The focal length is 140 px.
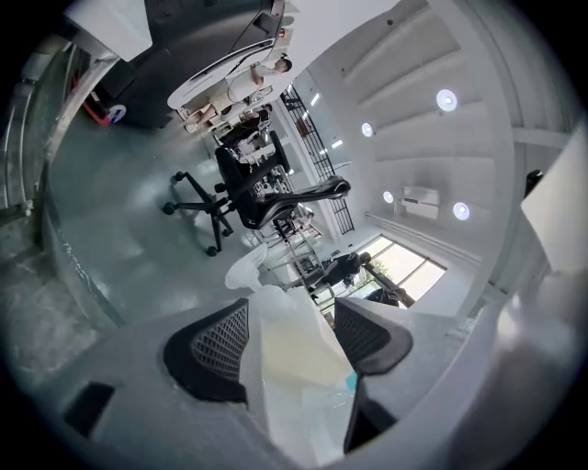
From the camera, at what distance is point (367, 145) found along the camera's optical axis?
5.41 meters

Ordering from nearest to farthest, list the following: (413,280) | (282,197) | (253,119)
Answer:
(282,197) < (253,119) < (413,280)

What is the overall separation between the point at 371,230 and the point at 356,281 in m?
3.00

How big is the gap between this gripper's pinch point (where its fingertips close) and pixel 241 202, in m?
0.81

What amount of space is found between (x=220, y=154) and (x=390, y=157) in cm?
690.5

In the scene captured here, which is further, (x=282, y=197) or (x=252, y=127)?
(x=252, y=127)

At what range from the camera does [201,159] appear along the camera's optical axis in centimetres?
156.5

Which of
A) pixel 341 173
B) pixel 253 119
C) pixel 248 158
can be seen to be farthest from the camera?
pixel 341 173

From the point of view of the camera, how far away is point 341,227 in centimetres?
708.6

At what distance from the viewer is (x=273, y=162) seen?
71.6 centimetres

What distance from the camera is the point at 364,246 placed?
6.29m

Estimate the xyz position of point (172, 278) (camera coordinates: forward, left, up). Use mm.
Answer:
(505, 565, -215)

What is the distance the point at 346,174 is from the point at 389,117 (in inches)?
125.34

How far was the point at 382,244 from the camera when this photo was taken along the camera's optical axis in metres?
5.86

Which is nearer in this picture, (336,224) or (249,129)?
(249,129)

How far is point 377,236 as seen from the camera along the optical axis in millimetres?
6323

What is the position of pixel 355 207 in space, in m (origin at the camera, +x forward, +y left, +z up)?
(6.888, -3.175, 1.280)

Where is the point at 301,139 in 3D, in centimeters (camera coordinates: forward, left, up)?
(513.2, -30.6, 387.3)

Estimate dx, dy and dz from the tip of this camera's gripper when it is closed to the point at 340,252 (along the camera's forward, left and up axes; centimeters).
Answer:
(618.1, -214.3, -91.5)

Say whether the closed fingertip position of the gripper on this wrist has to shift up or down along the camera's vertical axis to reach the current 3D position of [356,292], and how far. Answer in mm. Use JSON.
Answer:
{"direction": "down", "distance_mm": 2103}

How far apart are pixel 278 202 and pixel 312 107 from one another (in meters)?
6.75

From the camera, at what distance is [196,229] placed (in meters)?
0.87

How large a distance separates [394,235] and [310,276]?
5.49 m

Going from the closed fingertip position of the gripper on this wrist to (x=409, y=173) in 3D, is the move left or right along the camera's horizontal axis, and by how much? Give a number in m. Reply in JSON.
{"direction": "right", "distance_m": 4.631}

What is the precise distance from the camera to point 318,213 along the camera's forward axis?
22.988 ft

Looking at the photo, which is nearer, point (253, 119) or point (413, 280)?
point (253, 119)

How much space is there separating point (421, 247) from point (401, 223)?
4.627ft
